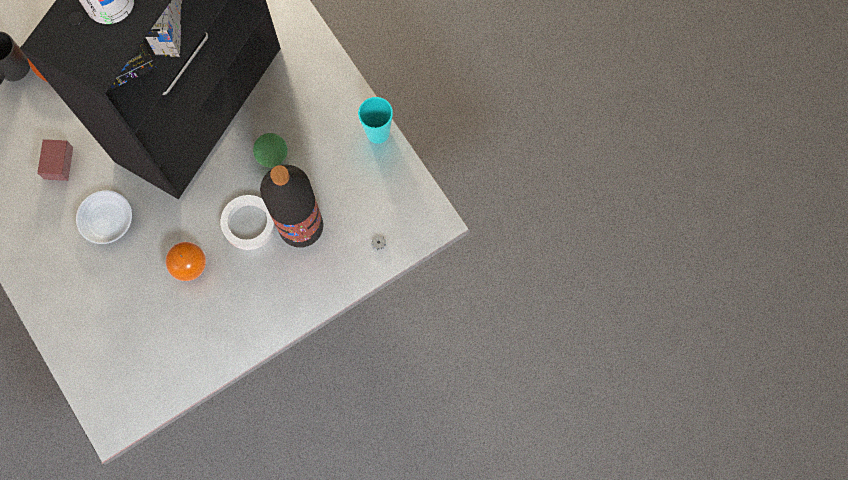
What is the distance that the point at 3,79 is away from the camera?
87.61 inches

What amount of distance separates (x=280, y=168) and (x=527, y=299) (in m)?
1.055

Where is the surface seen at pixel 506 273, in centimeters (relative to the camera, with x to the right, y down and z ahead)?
(20.5, 8.3, 277.5)

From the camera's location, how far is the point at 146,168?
205.4 cm

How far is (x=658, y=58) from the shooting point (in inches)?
115.18

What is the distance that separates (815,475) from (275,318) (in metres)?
1.379

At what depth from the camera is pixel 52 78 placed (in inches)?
69.71

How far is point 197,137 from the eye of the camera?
2206 millimetres

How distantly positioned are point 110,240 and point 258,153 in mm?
329

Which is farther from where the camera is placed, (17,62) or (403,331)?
(403,331)

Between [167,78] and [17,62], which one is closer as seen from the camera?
[167,78]

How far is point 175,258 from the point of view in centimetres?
207.7

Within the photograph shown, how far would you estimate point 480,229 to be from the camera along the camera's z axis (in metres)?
2.806

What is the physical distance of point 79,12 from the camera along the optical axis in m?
1.710

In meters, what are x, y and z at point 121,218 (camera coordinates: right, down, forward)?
(-0.588, -0.042, 2.165)

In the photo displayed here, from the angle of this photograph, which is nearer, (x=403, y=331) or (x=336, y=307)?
(x=336, y=307)

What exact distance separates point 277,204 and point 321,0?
1.213 m
